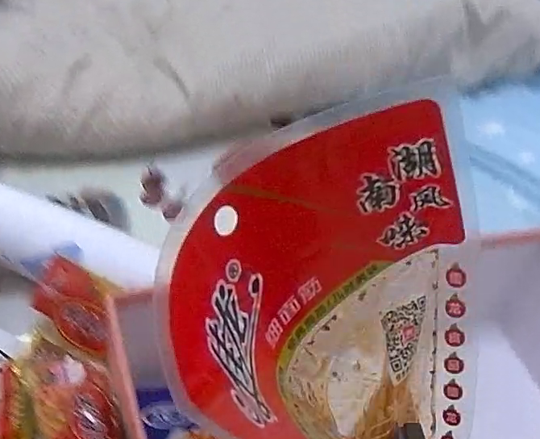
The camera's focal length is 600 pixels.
depth to the surface at column 380, row 18:
62.1 cm
the white tube seen at column 47, row 235 observed depth:
40.8 cm
nearer the camera, the surface at column 492, row 152 or the blue packet seen at column 176, row 436:
the blue packet seen at column 176, row 436
the surface at column 114, row 105 depth value:
51.9 cm
nearer to lens (the surface at column 126, row 150 / the surface at column 150, row 357):
the surface at column 150, row 357
lens-to-surface at column 454, row 46 distance:
68.8 cm
the surface at column 304, row 72 distance from lens:
56.9 cm
